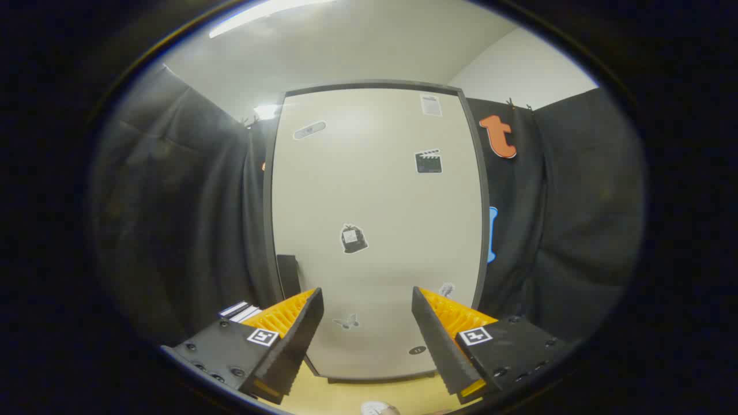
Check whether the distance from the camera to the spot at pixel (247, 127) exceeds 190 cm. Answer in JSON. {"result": false}
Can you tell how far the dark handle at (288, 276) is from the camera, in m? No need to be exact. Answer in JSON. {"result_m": 0.23}
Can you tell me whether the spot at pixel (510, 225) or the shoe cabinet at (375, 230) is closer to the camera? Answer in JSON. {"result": "shoe cabinet at (375, 230)"}
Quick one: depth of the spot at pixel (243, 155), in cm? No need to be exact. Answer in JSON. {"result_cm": 82}
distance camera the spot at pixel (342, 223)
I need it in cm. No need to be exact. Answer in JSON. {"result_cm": 24}
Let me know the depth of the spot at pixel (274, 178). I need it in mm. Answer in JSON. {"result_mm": 233}
